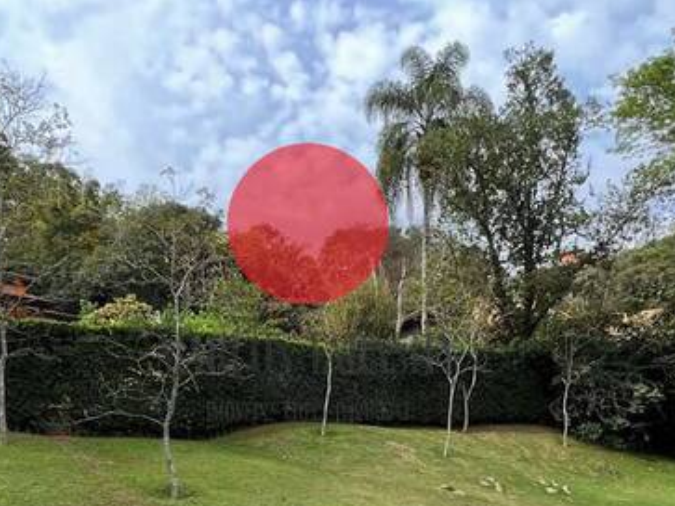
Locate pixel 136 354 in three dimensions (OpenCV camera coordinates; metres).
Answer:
(-3.99, 2.01, 13.32)

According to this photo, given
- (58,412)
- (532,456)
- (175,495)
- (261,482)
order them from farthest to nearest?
1. (532,456)
2. (58,412)
3. (261,482)
4. (175,495)

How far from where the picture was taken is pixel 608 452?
19893mm

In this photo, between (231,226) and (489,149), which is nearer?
(231,226)

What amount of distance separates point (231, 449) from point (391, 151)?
14429 mm

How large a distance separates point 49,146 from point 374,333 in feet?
46.1

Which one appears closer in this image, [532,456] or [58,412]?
[58,412]

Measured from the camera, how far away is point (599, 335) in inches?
833

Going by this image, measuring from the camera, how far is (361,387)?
18.1 metres

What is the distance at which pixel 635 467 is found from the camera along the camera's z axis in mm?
18490

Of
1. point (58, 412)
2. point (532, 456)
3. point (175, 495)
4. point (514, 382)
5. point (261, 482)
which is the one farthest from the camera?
point (514, 382)

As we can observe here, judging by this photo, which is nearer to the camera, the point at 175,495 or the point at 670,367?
the point at 175,495

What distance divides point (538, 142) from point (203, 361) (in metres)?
13.3

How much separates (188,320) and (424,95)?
43.7 ft

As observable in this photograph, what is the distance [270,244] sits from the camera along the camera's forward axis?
19.9m

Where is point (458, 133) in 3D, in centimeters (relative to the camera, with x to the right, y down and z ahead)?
(385, -381, 2240)

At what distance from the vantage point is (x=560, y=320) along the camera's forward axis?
21352 millimetres

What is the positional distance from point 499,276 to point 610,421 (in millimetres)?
5665

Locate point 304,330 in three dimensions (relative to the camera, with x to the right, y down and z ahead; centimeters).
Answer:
(-94, 217, 1900)

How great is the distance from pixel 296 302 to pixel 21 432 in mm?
13776

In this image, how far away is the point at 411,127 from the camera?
996 inches

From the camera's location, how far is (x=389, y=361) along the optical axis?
18.6 meters

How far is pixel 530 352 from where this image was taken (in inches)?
842
